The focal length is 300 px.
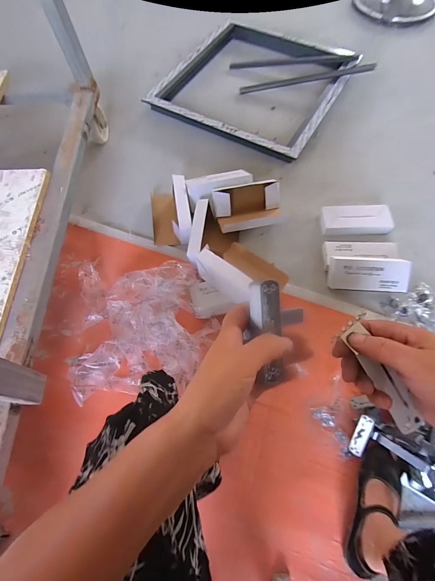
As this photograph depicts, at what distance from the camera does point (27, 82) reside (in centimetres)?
115.6

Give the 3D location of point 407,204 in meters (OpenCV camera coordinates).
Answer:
(0.719, -0.323, 1.132)

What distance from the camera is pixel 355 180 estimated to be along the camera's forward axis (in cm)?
117.1

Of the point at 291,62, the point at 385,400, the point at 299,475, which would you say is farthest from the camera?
the point at 291,62

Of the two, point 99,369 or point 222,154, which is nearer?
point 99,369

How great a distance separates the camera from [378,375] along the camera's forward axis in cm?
29.5

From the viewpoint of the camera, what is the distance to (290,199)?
1.08 metres

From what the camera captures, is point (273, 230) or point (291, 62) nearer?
point (273, 230)

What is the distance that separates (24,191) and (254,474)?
0.94m

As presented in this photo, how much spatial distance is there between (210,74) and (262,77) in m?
0.24

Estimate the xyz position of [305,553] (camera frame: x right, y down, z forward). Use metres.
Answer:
(0.193, 0.578, 0.659)

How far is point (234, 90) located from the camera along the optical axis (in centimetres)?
134.9

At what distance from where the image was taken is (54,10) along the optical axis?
82.0cm

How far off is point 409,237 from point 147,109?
3.768 ft

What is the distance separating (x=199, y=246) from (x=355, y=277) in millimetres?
480

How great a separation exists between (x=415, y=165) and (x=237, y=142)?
2.342 feet

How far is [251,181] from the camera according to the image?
1.04 meters

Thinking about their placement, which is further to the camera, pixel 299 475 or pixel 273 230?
pixel 273 230

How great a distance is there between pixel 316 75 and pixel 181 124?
0.67m

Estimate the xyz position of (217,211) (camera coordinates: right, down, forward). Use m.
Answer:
(-0.001, -0.264, 1.007)

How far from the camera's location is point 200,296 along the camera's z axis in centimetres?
86.6

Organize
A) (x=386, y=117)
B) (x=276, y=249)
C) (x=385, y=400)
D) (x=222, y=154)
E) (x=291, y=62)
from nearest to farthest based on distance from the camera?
(x=385, y=400)
(x=276, y=249)
(x=222, y=154)
(x=386, y=117)
(x=291, y=62)

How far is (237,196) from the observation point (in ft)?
3.32
